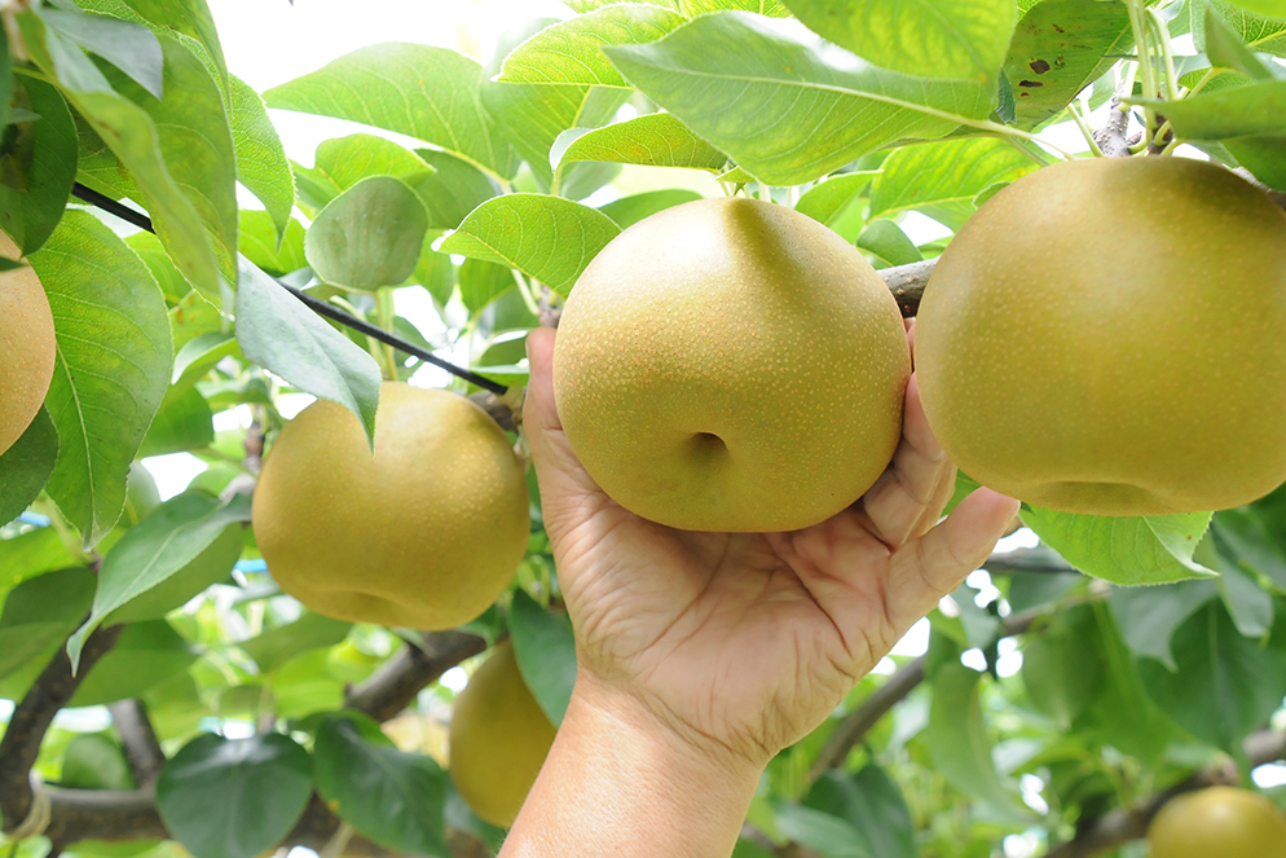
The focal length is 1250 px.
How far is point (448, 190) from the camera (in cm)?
52.2
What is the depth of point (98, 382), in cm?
37.7
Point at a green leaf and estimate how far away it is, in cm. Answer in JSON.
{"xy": [788, 93], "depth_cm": 33.0}
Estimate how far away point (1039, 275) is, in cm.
31.6
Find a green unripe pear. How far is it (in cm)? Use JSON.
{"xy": [732, 369], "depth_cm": 35.0}
